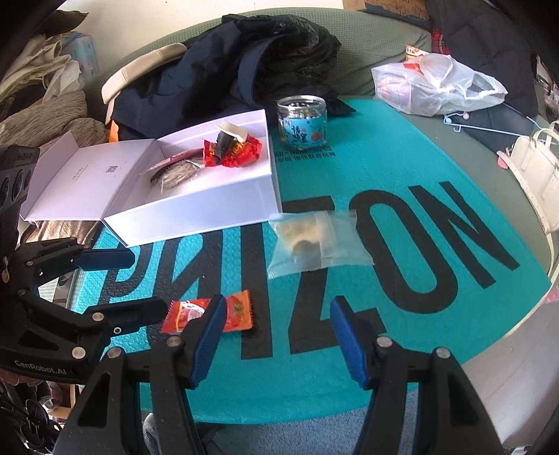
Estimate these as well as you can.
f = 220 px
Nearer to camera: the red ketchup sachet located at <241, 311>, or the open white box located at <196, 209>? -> From the camera's viewpoint, the closer of the red ketchup sachet located at <241, 311> and the open white box located at <196, 209> is the red ketchup sachet.
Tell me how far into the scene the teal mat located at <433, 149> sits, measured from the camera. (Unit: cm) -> The range from the camera to the teal mat located at <433, 149> is 30.2 cm.
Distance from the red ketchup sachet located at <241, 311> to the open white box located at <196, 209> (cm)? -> The distance separating the open white box located at <196, 209> and the red ketchup sachet located at <241, 311> is roughly 11.9 cm.
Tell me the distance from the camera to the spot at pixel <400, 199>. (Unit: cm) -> The spot at pixel <400, 199> appears at a camera distance of 24.1 cm.
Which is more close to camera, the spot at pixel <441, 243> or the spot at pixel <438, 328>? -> Comparing how far the spot at pixel <441, 243> and the spot at pixel <438, 328> are from the camera, the nearer is the spot at pixel <438, 328>.
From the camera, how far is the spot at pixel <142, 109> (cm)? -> The distance between the lens and the spot at pixel <142, 109> is 28.8 cm.
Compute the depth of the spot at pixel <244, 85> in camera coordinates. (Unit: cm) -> The estimated depth of the spot at pixel <244, 85> from the camera is 30.8 cm.
